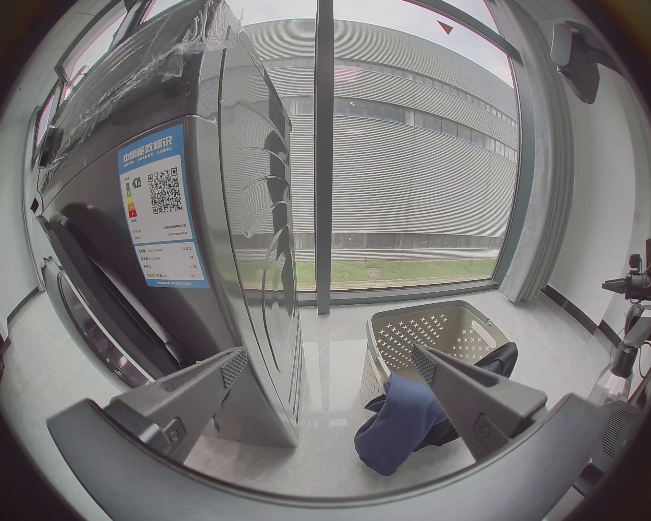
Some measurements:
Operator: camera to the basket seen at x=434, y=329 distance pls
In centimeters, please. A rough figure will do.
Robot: Depth: 52 cm.
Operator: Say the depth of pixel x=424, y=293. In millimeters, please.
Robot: The camera is 1049 mm from pixel x=424, y=293.
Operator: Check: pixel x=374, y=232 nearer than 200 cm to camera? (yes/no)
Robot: Yes
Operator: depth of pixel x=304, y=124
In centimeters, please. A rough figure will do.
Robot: Approximately 66 cm.
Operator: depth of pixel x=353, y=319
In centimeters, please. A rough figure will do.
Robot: Roughly 91 cm.
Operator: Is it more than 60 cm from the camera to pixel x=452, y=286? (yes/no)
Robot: Yes
